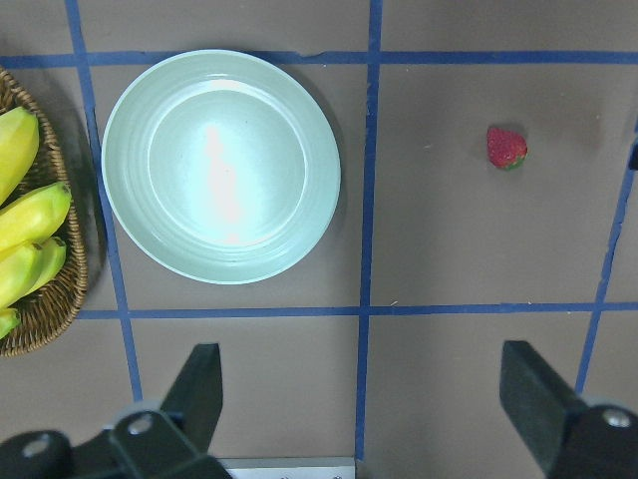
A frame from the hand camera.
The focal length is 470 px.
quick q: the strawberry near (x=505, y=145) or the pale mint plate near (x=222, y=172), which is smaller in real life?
The strawberry
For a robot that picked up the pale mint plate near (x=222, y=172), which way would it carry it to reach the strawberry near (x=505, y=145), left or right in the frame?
Right
